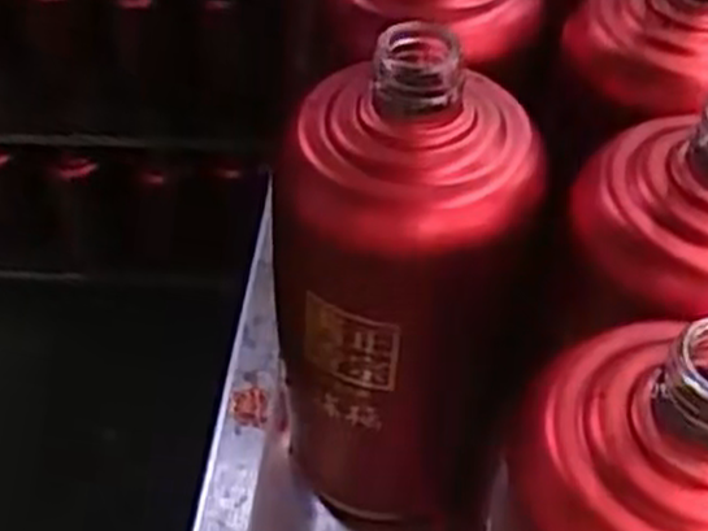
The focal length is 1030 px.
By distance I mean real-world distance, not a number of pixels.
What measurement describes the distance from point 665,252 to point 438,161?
0.067 m

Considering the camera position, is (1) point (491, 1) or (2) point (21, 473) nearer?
(1) point (491, 1)

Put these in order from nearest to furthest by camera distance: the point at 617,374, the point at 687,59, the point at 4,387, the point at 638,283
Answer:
the point at 617,374, the point at 638,283, the point at 687,59, the point at 4,387

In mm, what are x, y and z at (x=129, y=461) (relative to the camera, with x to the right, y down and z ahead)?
(-281, 246, 1310)

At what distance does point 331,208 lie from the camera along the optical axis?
0.972 ft

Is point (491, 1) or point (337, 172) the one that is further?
point (491, 1)

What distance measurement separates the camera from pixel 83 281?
1.265 metres

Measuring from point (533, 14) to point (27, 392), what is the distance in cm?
105.9

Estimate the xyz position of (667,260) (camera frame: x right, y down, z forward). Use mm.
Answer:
(85, -1, 276)

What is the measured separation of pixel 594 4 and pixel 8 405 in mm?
1088

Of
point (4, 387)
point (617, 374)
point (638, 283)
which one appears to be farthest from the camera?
point (4, 387)

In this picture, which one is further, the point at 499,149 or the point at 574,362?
the point at 499,149

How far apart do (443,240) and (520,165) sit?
32 millimetres

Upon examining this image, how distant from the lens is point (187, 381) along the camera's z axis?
4.180ft

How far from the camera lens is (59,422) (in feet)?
4.246

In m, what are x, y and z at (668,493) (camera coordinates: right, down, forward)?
(0.066, 0.048, 0.215)

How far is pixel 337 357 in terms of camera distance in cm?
32.0

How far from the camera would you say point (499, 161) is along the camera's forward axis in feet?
0.955

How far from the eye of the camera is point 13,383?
50.48 inches

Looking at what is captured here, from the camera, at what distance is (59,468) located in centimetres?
131.5

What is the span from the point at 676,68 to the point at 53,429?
1.112m

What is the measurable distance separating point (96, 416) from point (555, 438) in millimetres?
1126

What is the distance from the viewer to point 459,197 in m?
0.286
